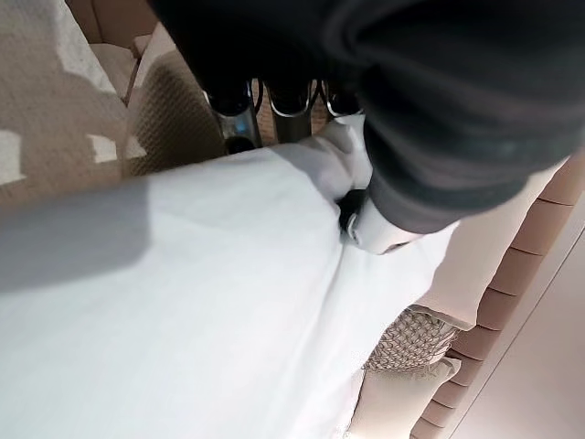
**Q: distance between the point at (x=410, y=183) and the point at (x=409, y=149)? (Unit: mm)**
12 millimeters

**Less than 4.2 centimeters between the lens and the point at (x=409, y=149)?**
nope

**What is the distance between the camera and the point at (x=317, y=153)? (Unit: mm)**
112 millimeters

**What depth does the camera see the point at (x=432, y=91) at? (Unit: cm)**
5.0 centimeters

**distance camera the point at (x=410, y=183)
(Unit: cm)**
7.0 centimeters

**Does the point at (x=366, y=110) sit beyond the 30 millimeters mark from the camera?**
yep

